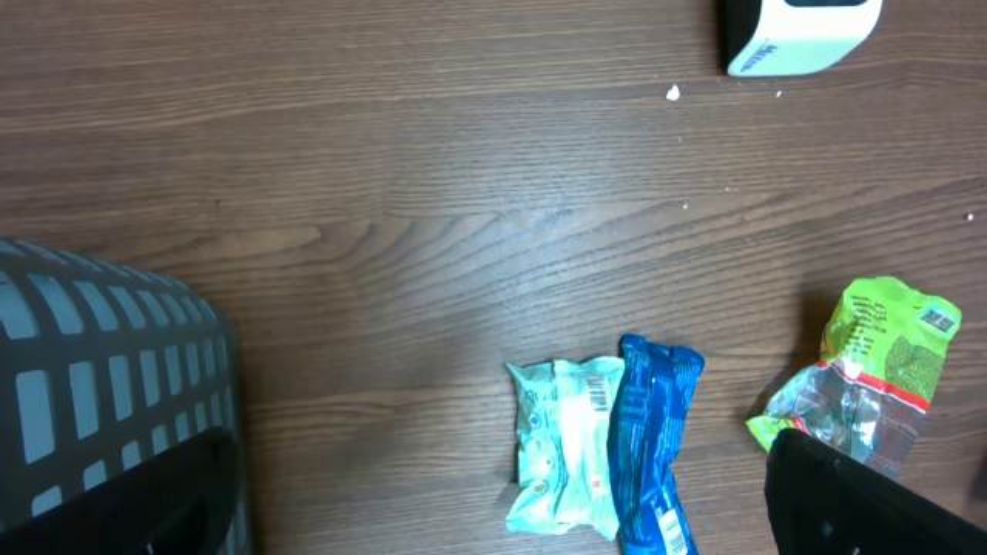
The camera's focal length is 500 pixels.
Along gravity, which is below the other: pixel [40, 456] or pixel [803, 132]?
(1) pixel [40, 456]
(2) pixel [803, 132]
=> (2)
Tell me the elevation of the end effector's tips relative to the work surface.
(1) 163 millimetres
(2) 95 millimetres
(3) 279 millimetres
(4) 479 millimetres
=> (3)
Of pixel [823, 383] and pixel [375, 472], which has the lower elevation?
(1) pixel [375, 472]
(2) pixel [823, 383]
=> (1)
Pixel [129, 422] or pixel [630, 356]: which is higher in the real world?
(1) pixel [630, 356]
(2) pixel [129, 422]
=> (2)
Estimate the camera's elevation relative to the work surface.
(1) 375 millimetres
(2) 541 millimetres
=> (1)
